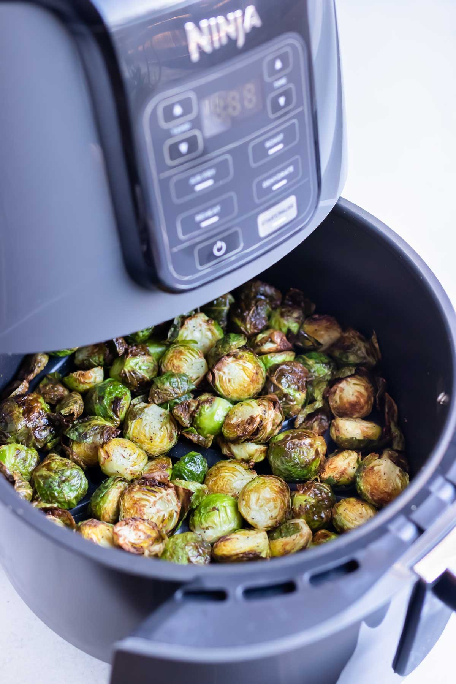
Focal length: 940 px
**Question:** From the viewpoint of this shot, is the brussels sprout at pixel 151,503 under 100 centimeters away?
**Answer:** Yes

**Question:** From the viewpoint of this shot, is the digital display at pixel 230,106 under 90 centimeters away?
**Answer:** Yes

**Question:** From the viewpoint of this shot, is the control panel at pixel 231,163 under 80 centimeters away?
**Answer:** Yes

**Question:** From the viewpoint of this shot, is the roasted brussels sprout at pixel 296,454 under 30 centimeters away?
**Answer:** No

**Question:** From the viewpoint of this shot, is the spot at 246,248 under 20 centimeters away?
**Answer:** No

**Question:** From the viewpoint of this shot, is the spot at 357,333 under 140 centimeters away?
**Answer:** Yes

